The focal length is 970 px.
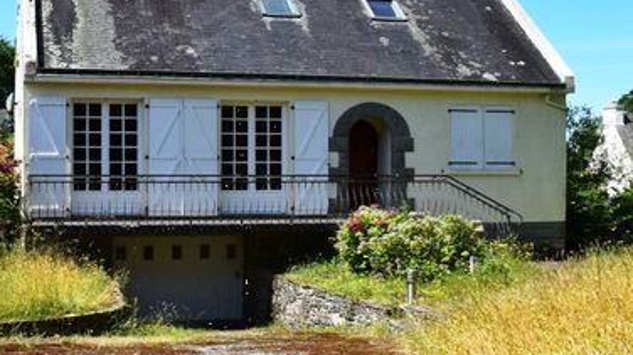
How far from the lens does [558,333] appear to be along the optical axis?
22.0 feet

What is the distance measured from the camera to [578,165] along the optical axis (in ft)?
71.5

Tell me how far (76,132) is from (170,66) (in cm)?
198

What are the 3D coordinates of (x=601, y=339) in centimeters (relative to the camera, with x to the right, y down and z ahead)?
(179, 102, 632)

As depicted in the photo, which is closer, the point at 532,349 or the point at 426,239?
the point at 532,349

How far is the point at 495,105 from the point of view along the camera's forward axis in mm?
18648

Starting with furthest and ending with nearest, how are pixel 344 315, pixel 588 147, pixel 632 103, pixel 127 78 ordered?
1. pixel 632 103
2. pixel 588 147
3. pixel 127 78
4. pixel 344 315

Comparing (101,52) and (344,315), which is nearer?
(344,315)

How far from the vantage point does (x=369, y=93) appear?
17.8m

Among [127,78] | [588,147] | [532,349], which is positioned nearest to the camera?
[532,349]

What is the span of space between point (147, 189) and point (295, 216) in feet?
8.76

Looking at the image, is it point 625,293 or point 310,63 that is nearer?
point 625,293

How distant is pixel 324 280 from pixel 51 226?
4.57 meters

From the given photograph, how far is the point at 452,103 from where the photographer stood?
60.2 feet

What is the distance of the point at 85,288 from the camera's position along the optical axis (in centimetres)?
1143

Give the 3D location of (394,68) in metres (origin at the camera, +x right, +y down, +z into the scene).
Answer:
(1.41, -2.00, 17.93)

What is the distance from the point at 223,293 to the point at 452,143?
512cm

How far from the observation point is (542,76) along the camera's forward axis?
18777 mm

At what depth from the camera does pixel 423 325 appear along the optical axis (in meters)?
9.38

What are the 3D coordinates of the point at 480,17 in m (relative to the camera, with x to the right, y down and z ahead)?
(3.30, -3.25, 20.14)

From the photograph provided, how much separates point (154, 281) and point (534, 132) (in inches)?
307

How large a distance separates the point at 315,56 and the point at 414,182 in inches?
116

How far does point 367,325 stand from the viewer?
11.5m
